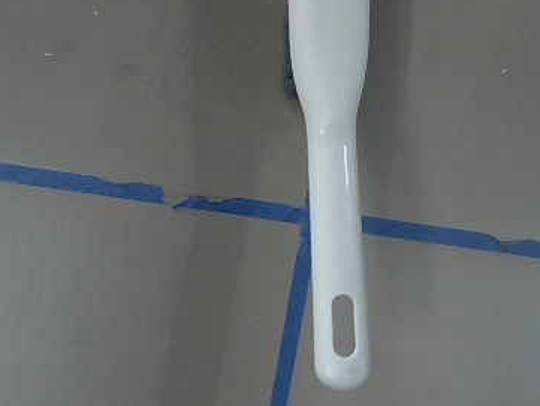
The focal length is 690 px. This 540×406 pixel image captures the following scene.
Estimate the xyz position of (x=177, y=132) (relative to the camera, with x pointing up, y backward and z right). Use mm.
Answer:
(39, -379, -51)

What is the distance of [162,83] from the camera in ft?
1.232

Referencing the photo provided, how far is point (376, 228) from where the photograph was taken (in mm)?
398

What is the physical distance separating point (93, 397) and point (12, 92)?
17.8 cm

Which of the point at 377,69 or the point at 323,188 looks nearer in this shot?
the point at 323,188

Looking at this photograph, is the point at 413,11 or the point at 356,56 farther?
the point at 413,11

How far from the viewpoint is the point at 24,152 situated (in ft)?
1.218

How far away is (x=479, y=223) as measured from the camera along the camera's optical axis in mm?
403

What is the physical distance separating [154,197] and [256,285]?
0.250ft

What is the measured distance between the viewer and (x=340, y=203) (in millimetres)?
344

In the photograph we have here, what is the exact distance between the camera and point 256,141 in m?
0.385

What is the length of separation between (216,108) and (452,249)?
0.156 metres

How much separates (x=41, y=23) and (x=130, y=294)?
0.155m

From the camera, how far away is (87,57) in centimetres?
37.0

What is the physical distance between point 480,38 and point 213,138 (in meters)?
0.156

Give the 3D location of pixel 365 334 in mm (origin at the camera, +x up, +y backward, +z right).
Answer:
(-68, -360, 49)

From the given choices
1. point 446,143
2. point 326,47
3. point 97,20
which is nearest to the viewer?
point 326,47

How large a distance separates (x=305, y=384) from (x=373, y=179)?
124 mm

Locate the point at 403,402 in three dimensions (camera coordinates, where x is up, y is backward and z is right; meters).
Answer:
(-0.117, -0.411, 0.078)

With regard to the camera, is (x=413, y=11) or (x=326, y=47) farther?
(x=413, y=11)

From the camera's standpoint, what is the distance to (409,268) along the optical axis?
40.2 centimetres

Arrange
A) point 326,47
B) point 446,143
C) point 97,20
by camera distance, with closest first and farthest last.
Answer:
point 326,47, point 97,20, point 446,143

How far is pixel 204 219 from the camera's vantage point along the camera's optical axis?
38.6 centimetres
